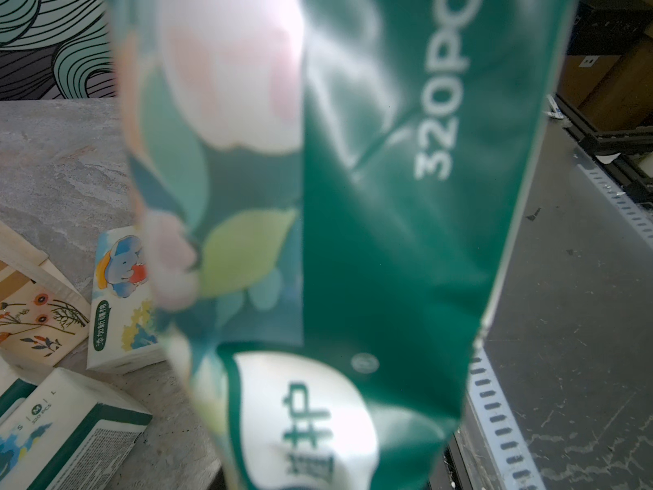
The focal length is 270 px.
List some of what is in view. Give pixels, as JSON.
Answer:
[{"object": "pack", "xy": [372, 211]}]

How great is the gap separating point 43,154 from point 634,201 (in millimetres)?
982

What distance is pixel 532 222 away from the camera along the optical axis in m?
0.440

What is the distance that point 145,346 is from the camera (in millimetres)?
250

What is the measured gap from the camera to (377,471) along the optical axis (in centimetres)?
5.3

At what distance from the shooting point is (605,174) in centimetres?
52.6

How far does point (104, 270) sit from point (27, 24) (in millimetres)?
512

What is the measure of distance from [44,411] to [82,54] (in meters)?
0.614

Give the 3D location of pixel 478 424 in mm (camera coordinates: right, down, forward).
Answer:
(156, 173, 287)

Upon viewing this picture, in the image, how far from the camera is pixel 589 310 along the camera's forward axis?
37.0 centimetres

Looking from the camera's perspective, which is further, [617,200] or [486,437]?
[617,200]

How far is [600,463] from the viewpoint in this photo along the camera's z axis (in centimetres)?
28.3

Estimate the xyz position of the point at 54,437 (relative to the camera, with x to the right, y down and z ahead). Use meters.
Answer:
(-0.188, 0.124, 0.178)

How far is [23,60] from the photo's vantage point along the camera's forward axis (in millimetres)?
489

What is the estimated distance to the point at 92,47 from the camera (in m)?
0.502

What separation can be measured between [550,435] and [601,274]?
9.44 inches

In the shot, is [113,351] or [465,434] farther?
[465,434]

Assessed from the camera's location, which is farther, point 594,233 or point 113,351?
point 594,233
